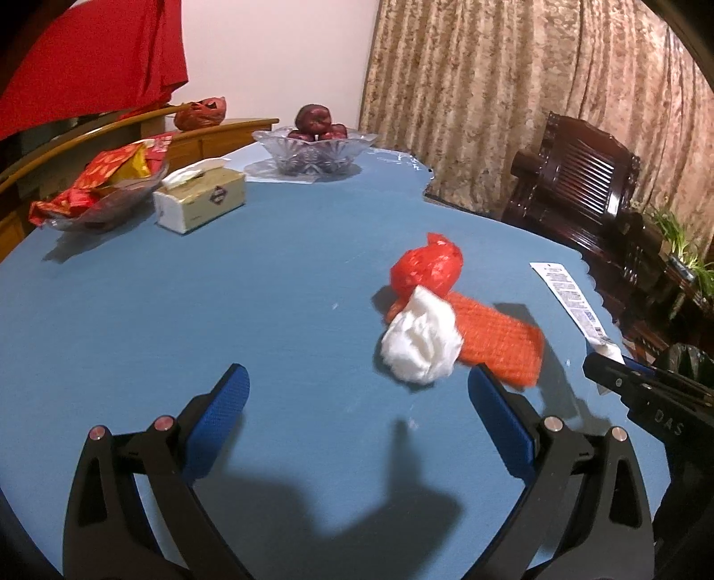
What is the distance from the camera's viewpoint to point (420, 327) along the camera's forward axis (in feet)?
0.532

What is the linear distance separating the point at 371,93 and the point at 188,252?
2.409 metres

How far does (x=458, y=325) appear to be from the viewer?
0.672 feet

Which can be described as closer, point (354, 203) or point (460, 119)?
point (354, 203)

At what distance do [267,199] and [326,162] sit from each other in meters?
0.161

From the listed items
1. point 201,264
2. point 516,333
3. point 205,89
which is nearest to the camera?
point 516,333

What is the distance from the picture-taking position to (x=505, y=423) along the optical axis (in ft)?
0.242

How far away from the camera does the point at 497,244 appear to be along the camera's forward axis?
34.9cm

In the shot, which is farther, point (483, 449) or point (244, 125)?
point (244, 125)

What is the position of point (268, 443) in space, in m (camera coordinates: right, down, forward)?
(-0.051, 0.085, 0.133)

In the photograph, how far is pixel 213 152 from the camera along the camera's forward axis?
0.964m

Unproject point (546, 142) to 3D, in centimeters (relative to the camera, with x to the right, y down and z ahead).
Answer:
(115.5, -92.7, 121.1)

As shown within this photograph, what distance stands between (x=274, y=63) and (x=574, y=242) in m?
1.959

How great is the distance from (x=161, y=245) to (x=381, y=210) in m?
0.311

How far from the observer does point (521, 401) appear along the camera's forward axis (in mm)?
77

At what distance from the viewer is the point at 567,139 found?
112.9 cm

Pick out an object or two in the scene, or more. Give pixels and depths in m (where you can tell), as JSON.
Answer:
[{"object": "orange net", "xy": [498, 341]}, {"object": "crumpled white tissue", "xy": [422, 341], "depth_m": 0.160}, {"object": "tissue box", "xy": [201, 201], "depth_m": 0.296}, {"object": "red plastic bag", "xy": [426, 266], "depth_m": 0.198}]

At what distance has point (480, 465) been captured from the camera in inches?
5.11
